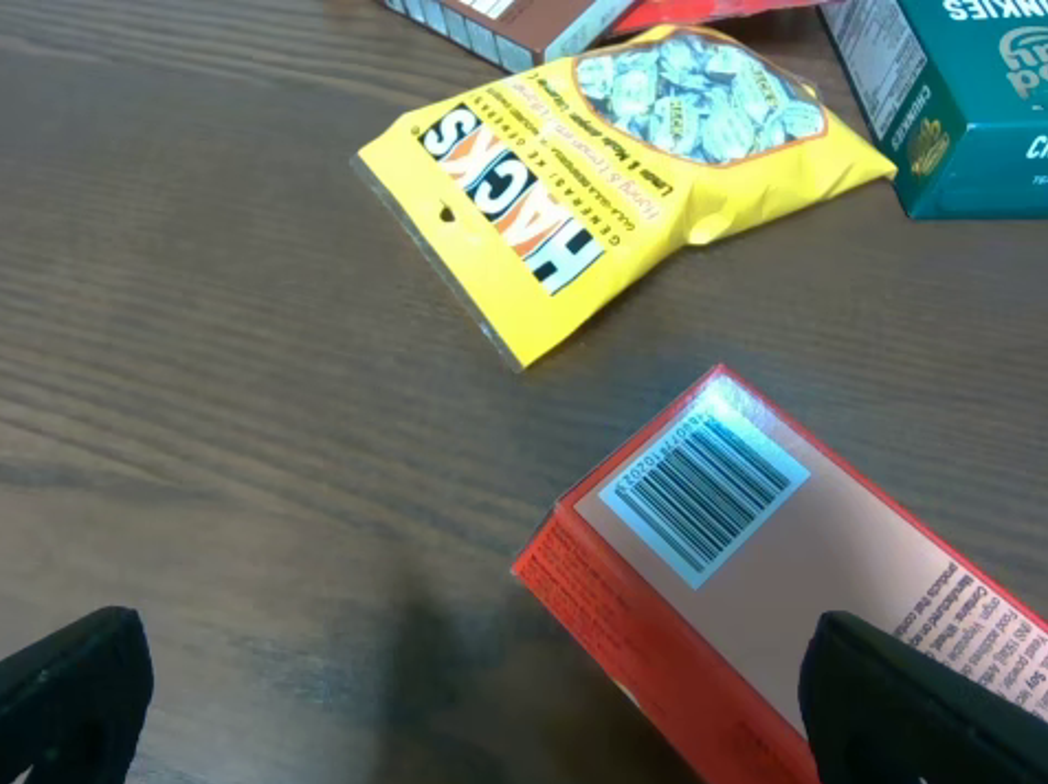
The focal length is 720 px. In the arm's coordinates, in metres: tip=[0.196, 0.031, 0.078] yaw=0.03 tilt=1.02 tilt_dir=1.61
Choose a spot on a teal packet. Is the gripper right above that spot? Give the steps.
Teal packet: pixel (1007, 86)
Going straight down, the gripper lands at: (469, 735)
Gap right in the image ≈ 0.172 m
Gap up in the image ≈ 0.186 m
Image right, in the arm's axes = (cos(yaw), sin(yaw)) = (cos(0.03), sin(0.03)) = (1.000, 0.030)
Image up, in the arm's axes = (-sin(yaw), cos(yaw)) = (-0.030, 1.000)
Move = gap right × image right + gap up × image up = 0.172 × (1.000, 0.030) + 0.186 × (-0.030, 1.000) = (0.166, 0.191) m
New position = tip + move = (0.196, 0.031) + (0.166, 0.191) = (0.362, 0.222) m
Distance to move = √(0.166² + 0.191²) = 0.253 m
Lined up (within 0.02 m)? 0.253 ≥ 0.02, so no
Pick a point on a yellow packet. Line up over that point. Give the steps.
Yellow packet: pixel (647, 146)
Going straight down, the gripper lands at: (469, 735)
Gap right in the image ≈ 0.058 m
Gap up in the image ≈ 0.179 m
Image right, in the arm's axes = (cos(yaw), sin(yaw)) = (cos(0.03), sin(0.03)) = (1.000, 0.030)
Image up, in the arm's axes = (-sin(yaw), cos(yaw)) = (-0.030, 1.000)
Move = gap right × image right + gap up × image up = 0.058 × (1.000, 0.030) + 0.179 × (-0.030, 1.000) = (0.053, 0.181) m
New position = tip + move = (0.196, 0.031) + (0.053, 0.181) = (0.249, 0.212) m
Distance to move = √(0.053² + 0.181²) = 0.189 m
Lined up already (within 0.02 m)? 0.189 ≥ 0.02, so no
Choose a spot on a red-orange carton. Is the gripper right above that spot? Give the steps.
Red-orange carton: pixel (723, 534)
Going straight down, the gripper lands at: (469, 735)
Gap right in the image ≈ 0.055 m
Gap up in the image ≈ 0.035 m
Image right, in the arm's axes = (cos(yaw), sin(yaw)) = (cos(0.03), sin(0.03)) = (1.000, 0.030)
Image up, in the arm's axes = (-sin(yaw), cos(yaw)) = (-0.030, 1.000)
Move = gap right × image right + gap up × image up = 0.055 × (1.000, 0.030) + 0.035 × (-0.030, 1.000) = (0.054, 0.037) m
New position = tip + move = (0.196, 0.031) + (0.054, 0.037) = (0.250, 0.068) m
Distance to move = √(0.054² + 0.037²) = 0.065 m
Lined up (within 0.02 m)? 0.065 ≥ 0.02, so no
